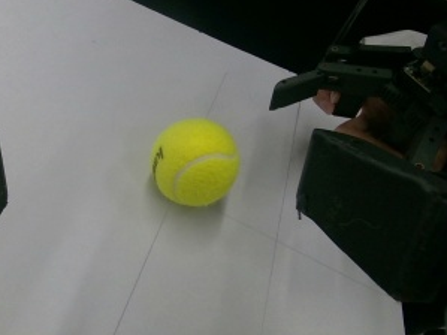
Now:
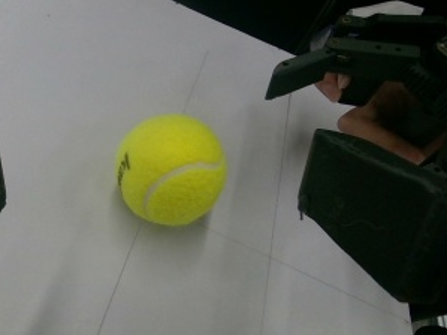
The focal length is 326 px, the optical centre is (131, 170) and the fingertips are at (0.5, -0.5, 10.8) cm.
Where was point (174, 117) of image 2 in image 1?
[198, 120]
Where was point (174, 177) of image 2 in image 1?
[197, 164]
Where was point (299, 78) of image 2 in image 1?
[296, 93]
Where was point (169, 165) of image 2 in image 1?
[194, 154]
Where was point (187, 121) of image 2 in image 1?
[208, 123]
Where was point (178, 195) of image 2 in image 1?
[201, 178]
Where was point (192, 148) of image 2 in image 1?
[211, 142]
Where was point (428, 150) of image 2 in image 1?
[408, 155]
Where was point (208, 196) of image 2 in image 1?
[225, 181]
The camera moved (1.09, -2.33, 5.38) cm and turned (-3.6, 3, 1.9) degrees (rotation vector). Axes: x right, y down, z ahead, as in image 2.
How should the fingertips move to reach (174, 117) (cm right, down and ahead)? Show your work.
Match in image 1: (198, 120)
Lens distortion: small
Corrected for the turn = (198, 120) rotated by (3.6, -3, -1.9) degrees = (179, 97)
Shift in y = 97 - 117 = -20 px
Pixels from centre = 97 - 170 = -73 px
Depth = (focal length * move down - pixels from centre * move ahead) / shift = (326 * (-2.33) - (-73) * 5.38) / (-20) = (-759.58 - (-392.74)) / (-20) = -366.84 / (-20) = 18.3 cm
Right of the camera = (x - centre x) * depth / focal length = (174 - 131) * 18.3 / 326 = 2.4 cm
Down from the camera = (y - centre y) * depth / focal length = (117 - 170) * 18.3 / 326 = -3.0 cm
Offset = (right, down, depth) - fingertips = (2.4, -3.0, 18.3) - (0.5, -0.5, 10.8) = (1.9, -2.5, 7.5) cm
Between the fingers? no
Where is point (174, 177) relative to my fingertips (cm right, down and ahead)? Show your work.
Match in image 1: (197, 164)
Lens distortion: small
Corrected for the turn = (197, 164) rotated by (3.6, -3, -1.9) degrees = (179, 142)
Shift in y = 142 - 177 = -35 px
Pixels from centre = 142 - 170 = -28 px
Depth = (focal length * move down - pixels from centre * move ahead) / shift = (326 * (-2.33) - (-28) * 5.38) / (-35) = (-759.58 - (-150.64)) / (-35) = -608.94 / (-35) = 17.4 cm
Right of the camera = (x - centre x) * depth / focal length = (174 - 131) * 17.4 / 326 = 2.3 cm
Down from the camera = (y - centre y) * depth / focal length = (177 - 170) * 17.4 / 326 = 0.4 cm
Offset = (right, down, depth) - fingertips = (2.3, 0.4, 17.4) - (0.5, -0.5, 10.8) = (1.8, 0.9, 6.6) cm
Between the fingers? no
